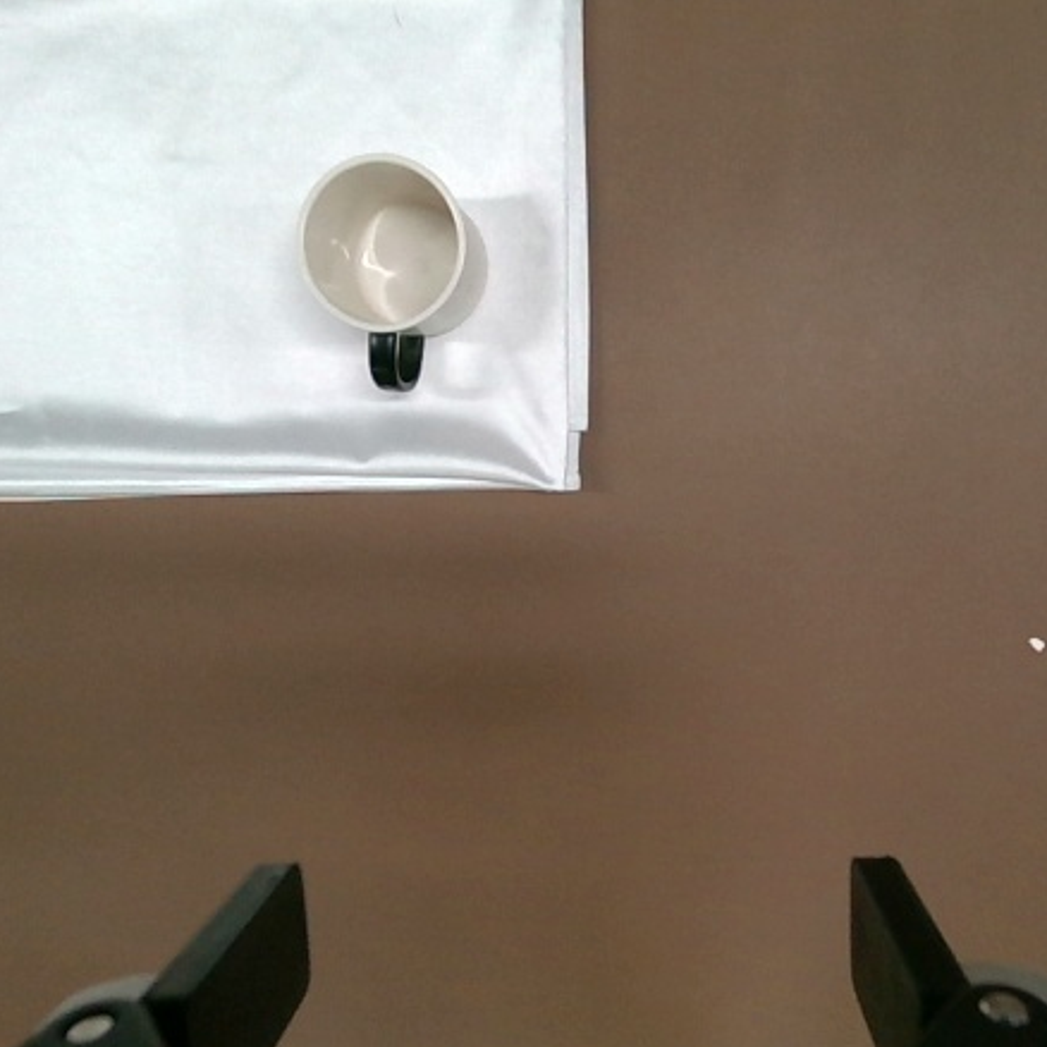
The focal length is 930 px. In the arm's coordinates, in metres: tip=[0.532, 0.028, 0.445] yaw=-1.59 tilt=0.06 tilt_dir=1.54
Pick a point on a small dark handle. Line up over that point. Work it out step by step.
Small dark handle: pixel (393, 352)
Where the gripper would land: (661, 549)
Error right in the picture: about -0.156 m
Error up in the picture: about 0.126 m
Picture right, in the arm's axes = (cos(yaw), sin(yaw)) = (cos(-1.59), sin(-1.59)) = (-0.019, -1.000)
Picture up, in the arm's axes = (-sin(yaw), cos(yaw)) = (1.000, -0.019)
Move = error right * picture right + error up * picture up = -0.156 * (-0.019, -1.000) + 0.126 * (1.000, -0.019) = (0.129, 0.154) m
Target = tip + move = (0.532, 0.028) + (0.129, 0.154) = (0.661, 0.182) m
Distance to move = sqrt(0.129^2 + 0.154^2) = 0.201 m
Already lined up (within 0.02 m)? 0.201 >= 0.02, so no
